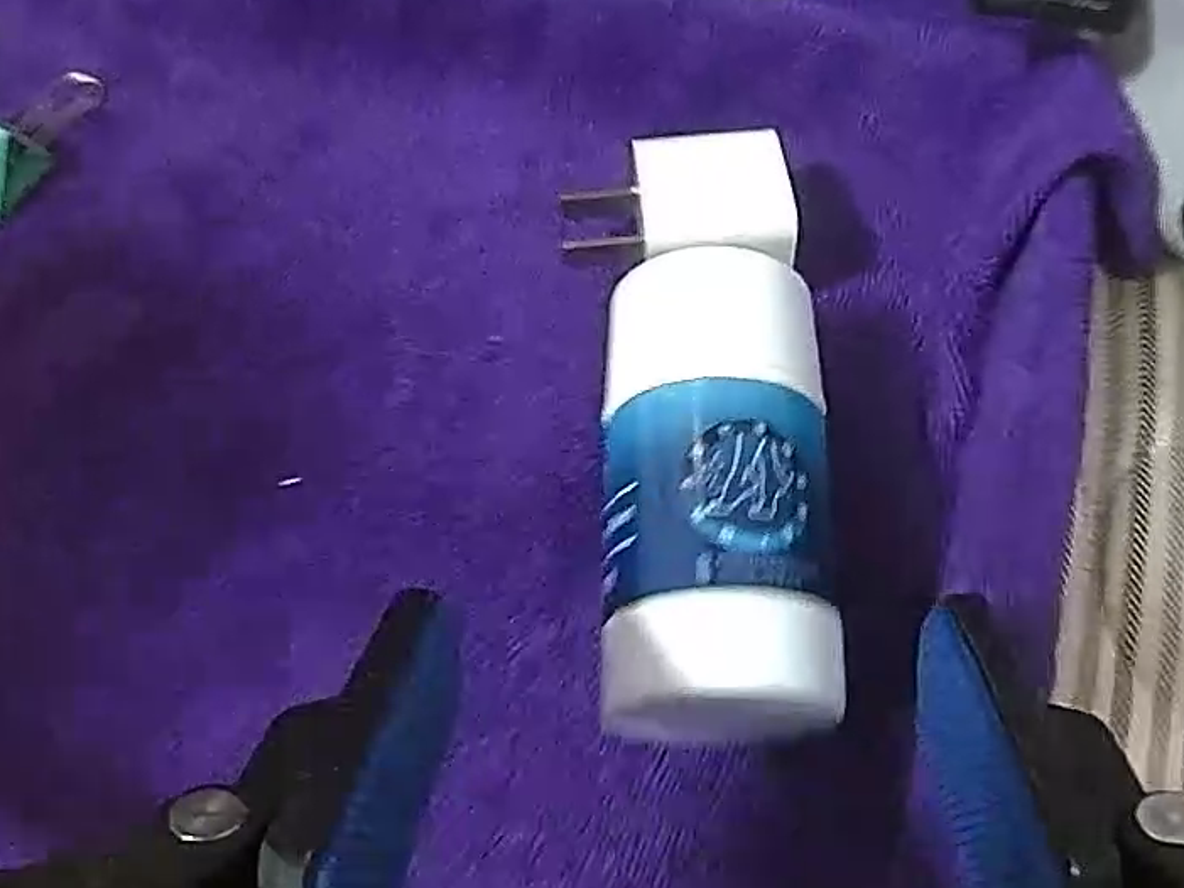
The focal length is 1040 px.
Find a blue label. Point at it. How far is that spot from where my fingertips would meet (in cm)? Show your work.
Where the fingertips would meet: pixel (697, 633), depth ≈ 12.9 cm
Blue label: pixel (711, 470), depth ≈ 15.0 cm
Forward = object depth - fingertip depth = 15.0 - 12.9 = 2.1 cm
Right of the fingertips ≈ 0.2 cm
Down from the fingertips ≈ -1.9 cm
Straight-line distance = √(forward² + right² + down²) = √(2.1² + 0.2² + (-1.9)²) = 2.8 cm
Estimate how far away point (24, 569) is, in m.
0.17
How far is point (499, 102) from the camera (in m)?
0.23
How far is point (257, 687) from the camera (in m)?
0.16
